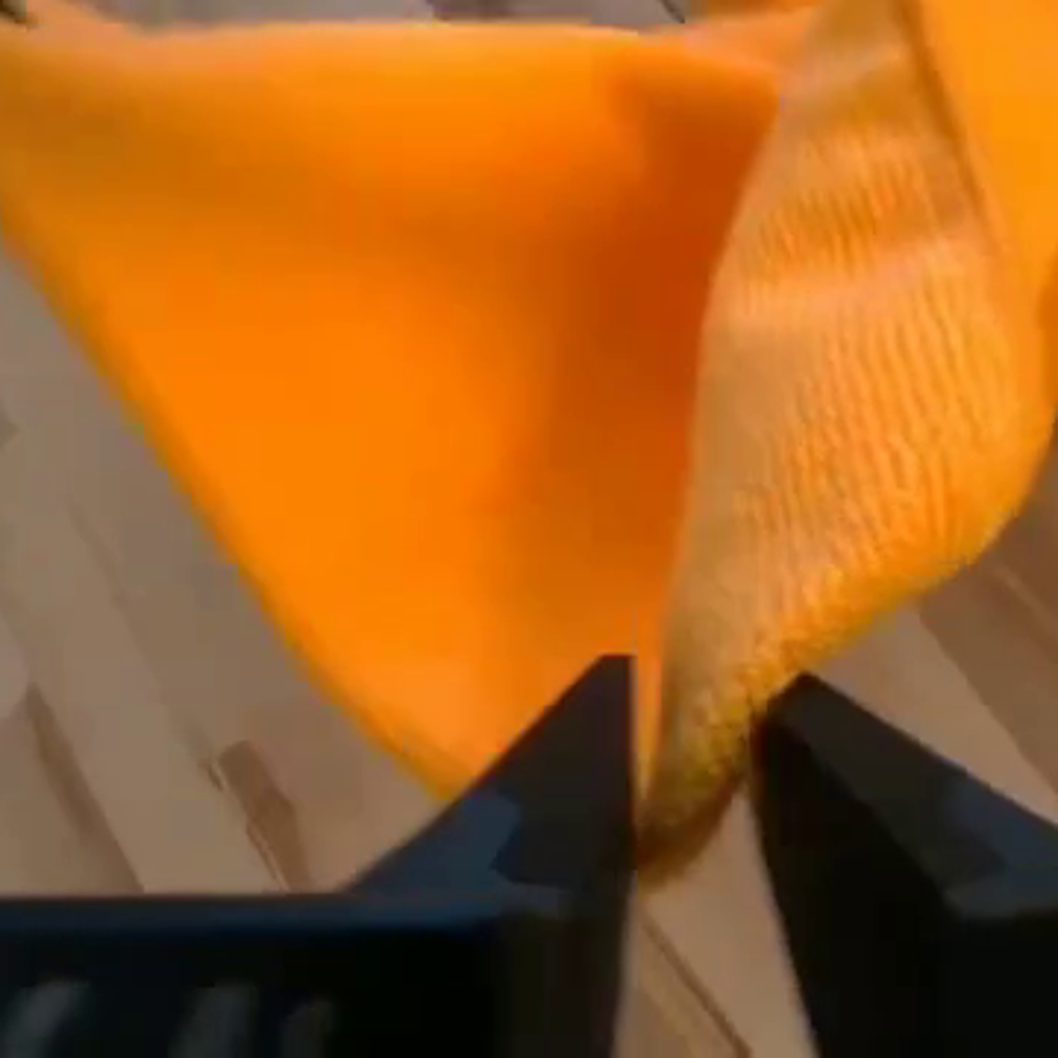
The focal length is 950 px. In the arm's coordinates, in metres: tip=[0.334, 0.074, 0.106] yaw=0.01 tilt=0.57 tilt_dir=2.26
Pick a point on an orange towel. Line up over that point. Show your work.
Orange towel: at (697, 747)
Going straight down, the gripper lands at: (692, 694)
Error right in the picture ≈ 0.007 m
Error up in the picture ≈ -0.003 m
Picture right, in the arm's axes = (cos(yaw), sin(yaw)) = (cos(0.01), sin(0.01)) = (1.000, 0.010)
Picture up, in the arm's axes = (-sin(yaw), cos(yaw)) = (-0.010, 1.000)
Move = error right × picture right + error up × picture up = 0.007 × (1.000, 0.010) + (-0.003) × (-0.010, 1.000) = (0.007, -0.003) m
Goal = tip + move = (0.334, 0.074) + (0.007, -0.003) = (0.341, 0.071) m
Distance to move = √(0.007² + (-0.003)²) = 0.008 m
Already lined up (within 0.02 m)? 0.008 < 0.02, so yes
